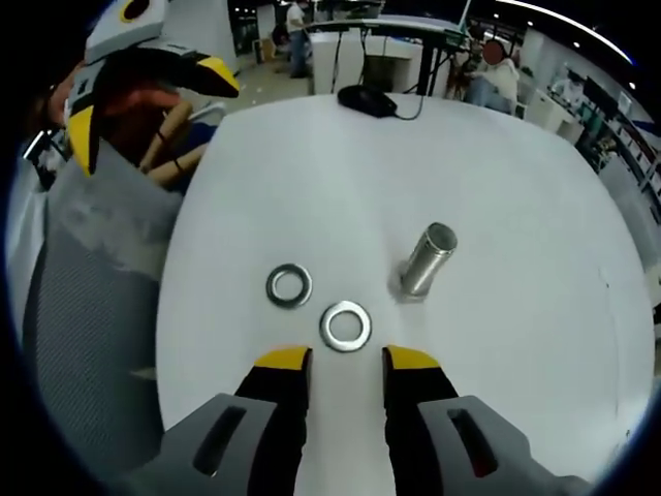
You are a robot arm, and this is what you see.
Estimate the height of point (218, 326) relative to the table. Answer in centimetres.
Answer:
0.0
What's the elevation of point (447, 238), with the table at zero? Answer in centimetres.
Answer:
6.7
